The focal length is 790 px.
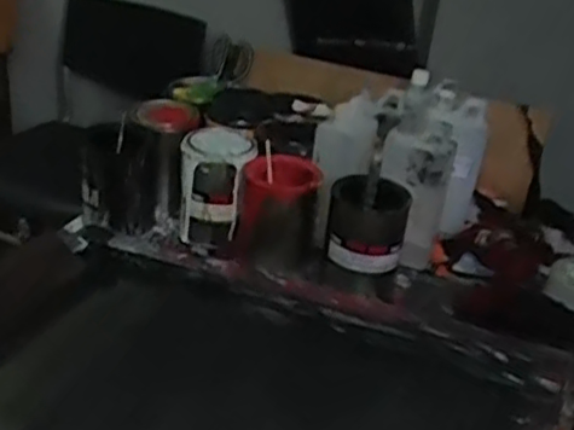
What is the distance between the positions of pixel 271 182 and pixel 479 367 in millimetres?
357

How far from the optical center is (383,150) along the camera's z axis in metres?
1.056

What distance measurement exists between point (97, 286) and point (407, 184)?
425mm

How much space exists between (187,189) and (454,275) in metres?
0.399

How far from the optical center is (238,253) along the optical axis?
110.5 cm

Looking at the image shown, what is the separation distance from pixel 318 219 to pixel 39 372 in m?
0.387

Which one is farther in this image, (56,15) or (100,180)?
(56,15)

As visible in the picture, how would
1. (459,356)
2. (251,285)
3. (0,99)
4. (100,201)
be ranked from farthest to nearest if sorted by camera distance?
(0,99) > (100,201) > (251,285) > (459,356)

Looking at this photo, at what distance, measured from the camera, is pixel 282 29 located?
4.084ft

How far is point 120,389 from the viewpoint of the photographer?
3.050 feet

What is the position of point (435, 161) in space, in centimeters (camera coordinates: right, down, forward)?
(19.7, -7.1, 104.7)

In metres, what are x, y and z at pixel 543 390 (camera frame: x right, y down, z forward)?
(0.266, 0.183, 0.823)

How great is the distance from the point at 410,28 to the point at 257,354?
0.555 metres

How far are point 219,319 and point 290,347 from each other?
9.9 centimetres

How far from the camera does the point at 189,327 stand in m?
0.965

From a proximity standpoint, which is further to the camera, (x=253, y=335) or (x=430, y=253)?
(x=430, y=253)

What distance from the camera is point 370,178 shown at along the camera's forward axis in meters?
1.049

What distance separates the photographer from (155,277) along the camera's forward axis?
998 mm

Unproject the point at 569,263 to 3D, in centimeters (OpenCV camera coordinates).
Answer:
(40.1, 6.9, 112.5)

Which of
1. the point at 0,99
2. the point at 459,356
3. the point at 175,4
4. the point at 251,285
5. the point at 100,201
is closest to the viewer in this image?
the point at 459,356

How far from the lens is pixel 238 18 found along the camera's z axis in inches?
52.08

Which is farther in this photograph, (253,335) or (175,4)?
(175,4)

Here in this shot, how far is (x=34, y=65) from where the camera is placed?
1.605 meters
